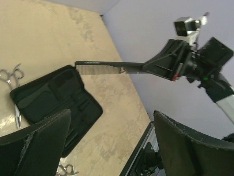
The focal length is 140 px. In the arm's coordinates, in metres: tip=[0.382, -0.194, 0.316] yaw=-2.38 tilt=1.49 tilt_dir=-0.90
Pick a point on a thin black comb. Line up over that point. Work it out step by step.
Thin black comb: pixel (104, 68)
Spot straight below the gripper: (14, 152)
Offset right in the image ≈ 0.052 m
Offset up in the image ≈ 0.147 m
Image right, in the arm's axes = (cos(yaw), sin(yaw)) = (cos(-2.38), sin(-2.38)) = (-0.724, -0.690)
Image up, in the arm's axes = (-sin(yaw), cos(yaw)) = (0.690, -0.724)
Move = offset right × image right + offset up × image up = 0.052 × (-0.724, -0.690) + 0.147 × (0.690, -0.724) = (0.064, -0.142) m
Target = tip + move = (0.382, -0.194) + (0.064, -0.142) = (0.446, -0.336) m
Distance to move = √(0.064² + (-0.142)²) = 0.156 m
Lined up before the move (within 0.02 m)? 0.156 ≥ 0.02, so no
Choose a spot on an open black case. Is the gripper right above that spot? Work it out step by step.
Open black case: pixel (55, 99)
Spot straight below the gripper: (14, 152)
Offset right in the image ≈ 0.045 m
Offset up in the image ≈ 0.150 m
Image right, in the arm's axes = (cos(yaw), sin(yaw)) = (cos(-2.38), sin(-2.38)) = (-0.724, -0.690)
Image up, in the arm's axes = (-sin(yaw), cos(yaw)) = (0.690, -0.724)
Move = offset right × image right + offset up × image up = 0.045 × (-0.724, -0.690) + 0.150 × (0.690, -0.724) = (0.071, -0.140) m
Target = tip + move = (0.382, -0.194) + (0.071, -0.140) = (0.453, -0.334) m
Distance to move = √(0.071² + (-0.140)²) = 0.157 m
Lined up (within 0.02 m)? 0.157 ≥ 0.02, so no
